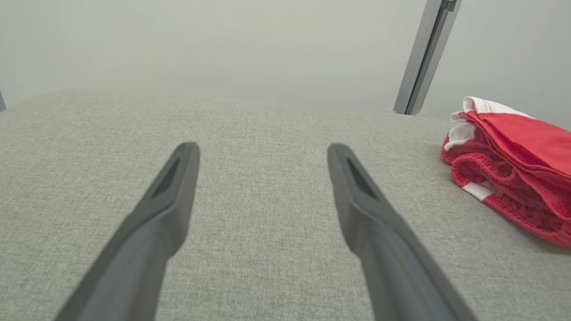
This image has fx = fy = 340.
Q: What is the range offset of the surface at (66, 106) behind the surface at (221, 184)? Measure in inches.
A: Measured from the camera, the surface at (66, 106) sits behind the surface at (221, 184) by 4.2 inches.
Q: Would the surface at (299, 226) be more than 5.3 inches from the camera in this shot? Answer yes or no.
A: Yes.
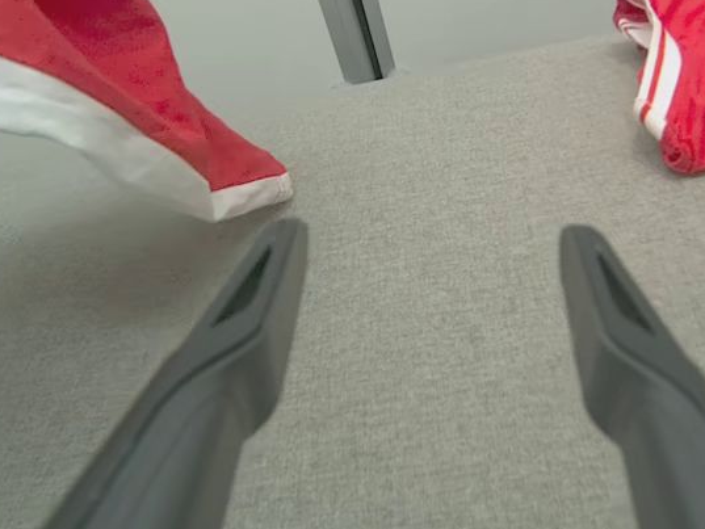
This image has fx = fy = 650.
Q: What is the range offset of the surface at (53, 289) behind the surface at (79, 3)? Measure in inches.
A: Measured from the camera, the surface at (53, 289) sits behind the surface at (79, 3) by 4.1 inches.
Q: Would the surface at (658, 381) be more than 4 inches from the camera in this shot? Answer yes or no.
A: No.
